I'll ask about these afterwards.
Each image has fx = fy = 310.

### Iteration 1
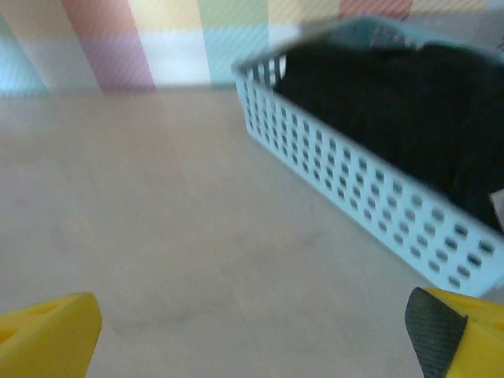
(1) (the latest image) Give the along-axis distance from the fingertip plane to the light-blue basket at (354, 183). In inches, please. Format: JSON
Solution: {"answer_in": 6.2}

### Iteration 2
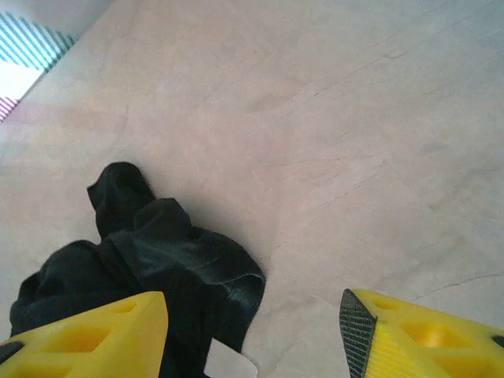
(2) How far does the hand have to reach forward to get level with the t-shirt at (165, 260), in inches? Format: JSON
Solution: {"answer_in": 5.3}
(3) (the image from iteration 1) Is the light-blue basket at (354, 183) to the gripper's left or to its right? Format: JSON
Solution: {"answer": "right"}

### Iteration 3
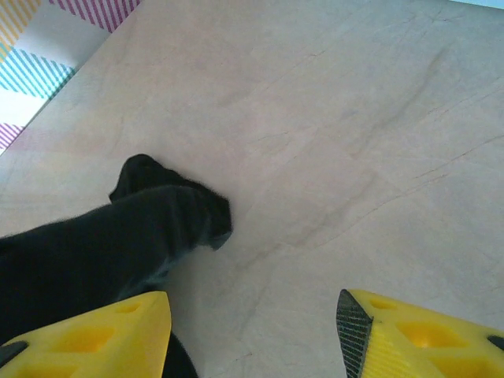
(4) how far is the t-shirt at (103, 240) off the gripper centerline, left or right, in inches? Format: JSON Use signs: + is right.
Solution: {"right_in": -4.2}
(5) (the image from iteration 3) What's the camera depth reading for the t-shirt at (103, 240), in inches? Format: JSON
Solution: {"answer_in": 8.8}
